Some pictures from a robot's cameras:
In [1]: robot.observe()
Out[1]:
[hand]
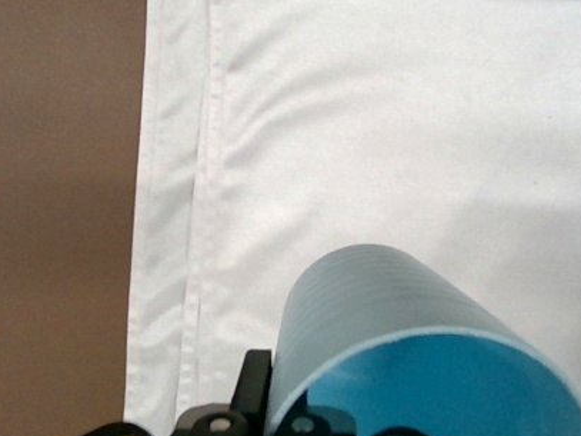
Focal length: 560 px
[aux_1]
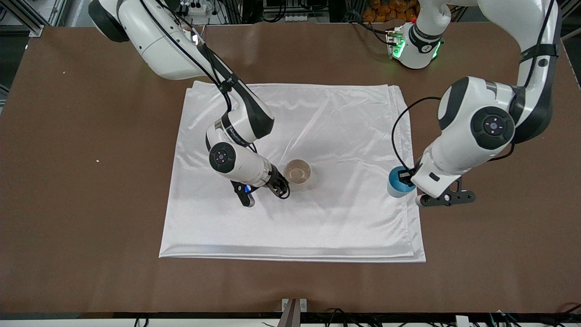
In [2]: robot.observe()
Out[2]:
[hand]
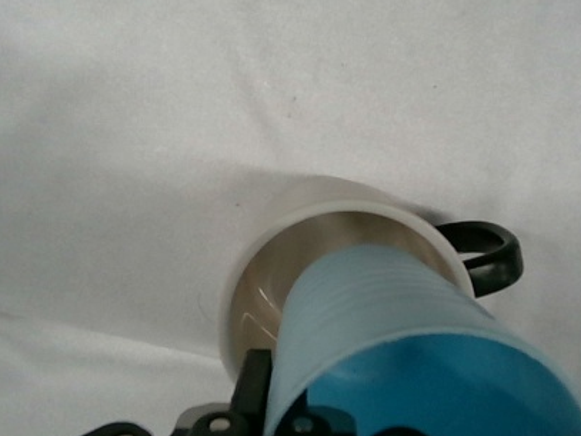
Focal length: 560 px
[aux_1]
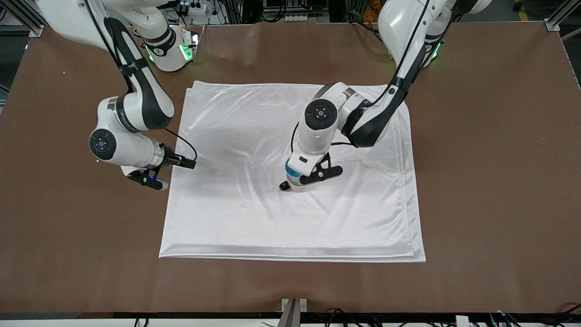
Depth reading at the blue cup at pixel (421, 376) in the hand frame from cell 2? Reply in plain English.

The camera is 19.3 cm from the blue cup at pixel (421, 376) in the hand frame from cell 2.

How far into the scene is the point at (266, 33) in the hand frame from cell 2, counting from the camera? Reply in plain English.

About 26.2 cm.

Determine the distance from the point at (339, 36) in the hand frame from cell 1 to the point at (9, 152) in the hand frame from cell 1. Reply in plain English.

25.1 cm or so.

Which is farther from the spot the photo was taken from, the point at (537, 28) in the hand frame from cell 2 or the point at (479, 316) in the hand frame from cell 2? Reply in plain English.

It's the point at (537, 28) in the hand frame from cell 2.

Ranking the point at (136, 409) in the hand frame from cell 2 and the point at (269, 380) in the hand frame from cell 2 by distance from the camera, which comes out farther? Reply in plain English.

the point at (136, 409) in the hand frame from cell 2

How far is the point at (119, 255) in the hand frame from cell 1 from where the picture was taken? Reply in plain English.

About 41.6 cm.

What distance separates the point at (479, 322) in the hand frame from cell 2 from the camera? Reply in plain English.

Roughly 13.2 cm.

